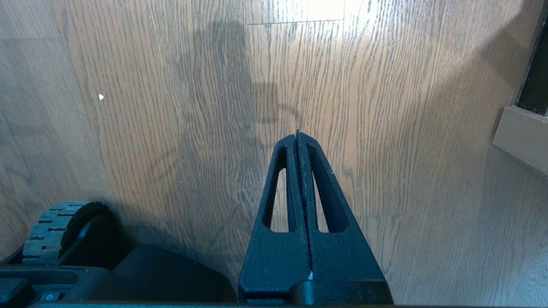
From the viewpoint of this shot, is point (411, 25) under 17 centimetres away? True or false? -> false
Work out whether point (400, 230) or point (324, 113) is the more distant one. -> point (400, 230)
From the camera's viewpoint, is point (326, 23) closer in than point (437, 157)? True or false? -> true
Estimate the distance that separates point (479, 145) and point (324, 113). Don't use digits. -> twenty-five centimetres
Camera distance of point (479, 145)? Don't use digits. -> forty-three centimetres
Distance, point (78, 254) to point (437, 157)? Don't use digits. -> fifty-six centimetres
Give me the depth of point (78, 254). Don't use digits. -> forty centimetres
